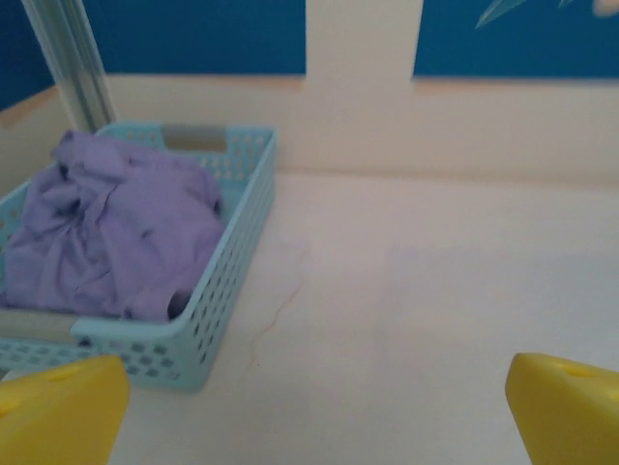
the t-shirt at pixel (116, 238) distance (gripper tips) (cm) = 25.9
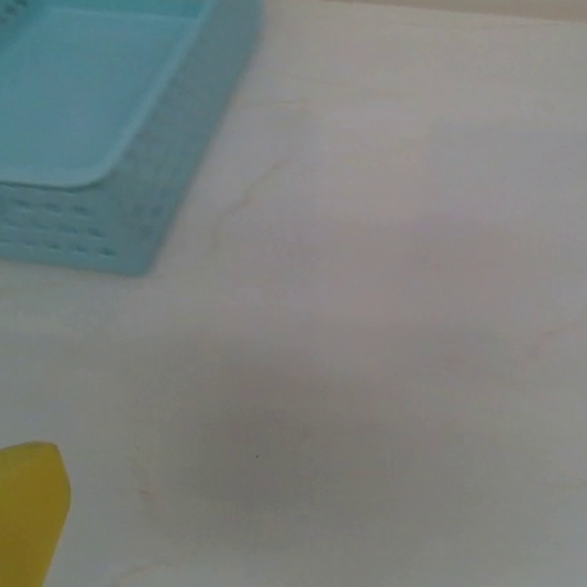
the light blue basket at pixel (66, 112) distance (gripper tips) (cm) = 36.8
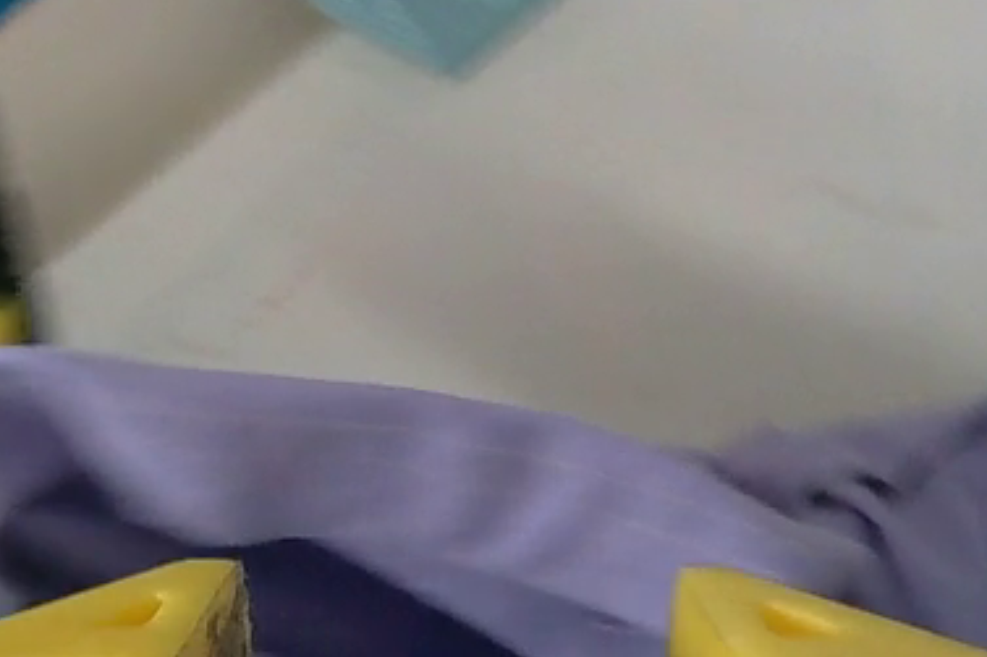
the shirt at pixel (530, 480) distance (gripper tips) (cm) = 7.2
